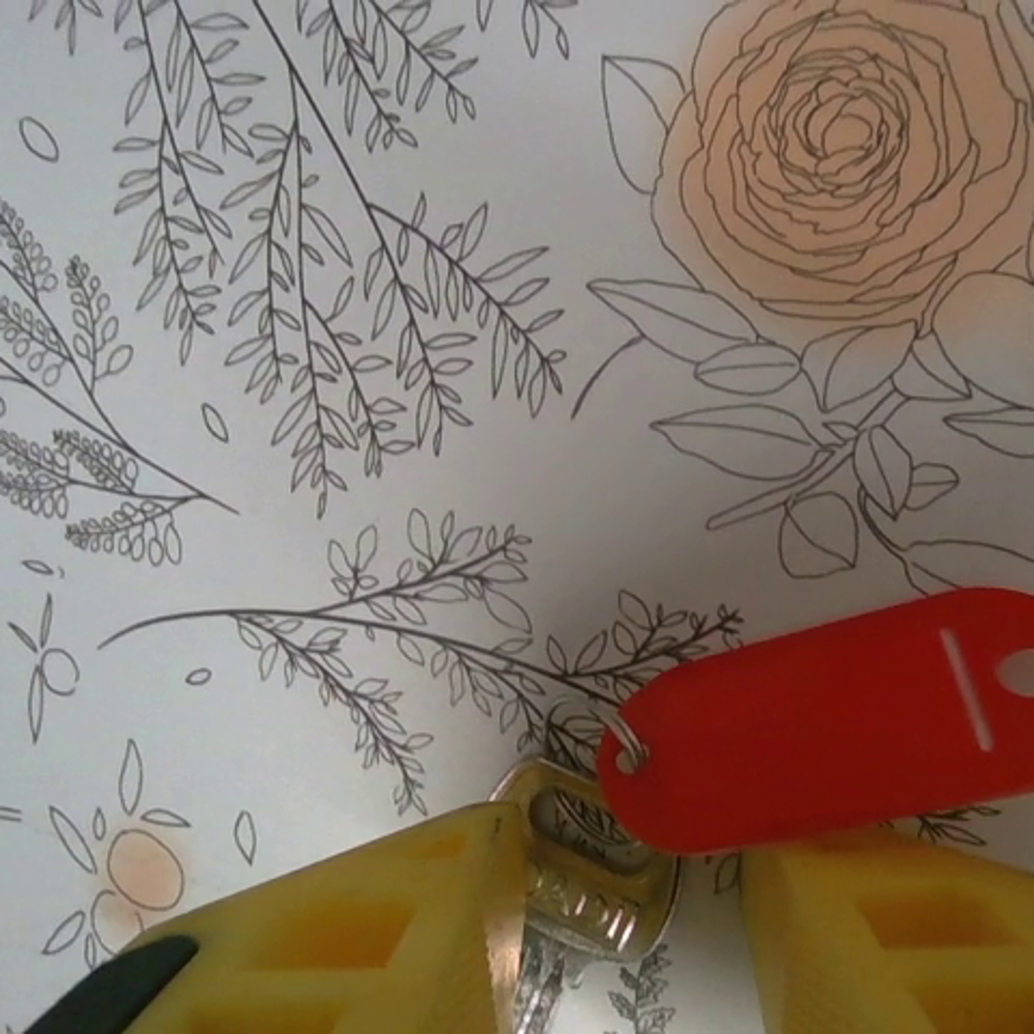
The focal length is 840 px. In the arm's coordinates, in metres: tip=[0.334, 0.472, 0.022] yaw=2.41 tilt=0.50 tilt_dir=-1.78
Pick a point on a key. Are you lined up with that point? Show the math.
Key: pixel (576, 892)
Spot straight below the gripper: (635, 836)
Gap right in the image ≈ -0.008 m
Gap up in the image ≈ -0.008 m
Image right, in the arm's axes = (cos(yaw), sin(yaw)) = (cos(2.41), sin(2.41)) = (-0.744, 0.668)
Image up, in the arm's axes = (-sin(yaw), cos(yaw)) = (-0.668, -0.744)
Move = gap right × image right + gap up × image up = -0.008 × (-0.744, 0.668) + (-0.008) × (-0.668, -0.744) = (0.011, 0.001) m
Goal = tip + move = (0.334, 0.472) + (0.011, 0.001) = (0.345, 0.473) m
Length of the move = √(0.011² + 0.001²) = 0.011 m
Lined up (within 0.02 m)? 0.011 < 0.02, so yes
